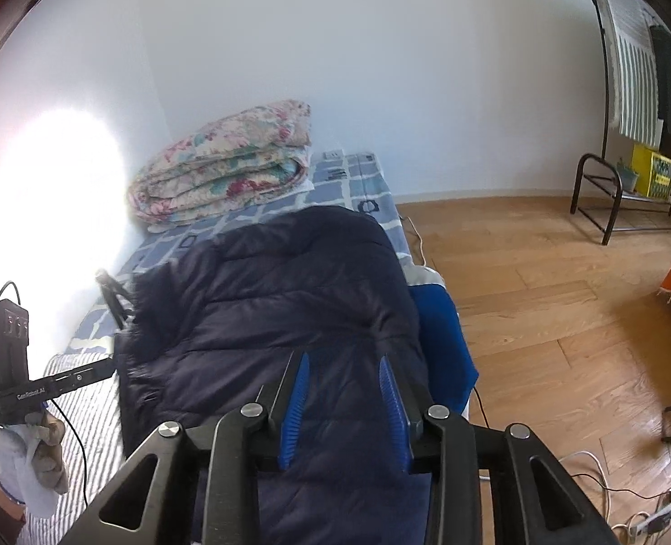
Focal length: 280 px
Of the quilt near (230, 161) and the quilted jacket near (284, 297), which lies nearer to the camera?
the quilted jacket
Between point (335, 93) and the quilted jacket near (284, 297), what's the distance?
about 1.132 metres
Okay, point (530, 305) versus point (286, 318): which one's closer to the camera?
point (286, 318)
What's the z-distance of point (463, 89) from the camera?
about 0.970 metres
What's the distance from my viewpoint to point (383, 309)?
about 0.216 metres
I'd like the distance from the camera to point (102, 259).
about 0.713 metres
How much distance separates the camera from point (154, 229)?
about 0.941 metres
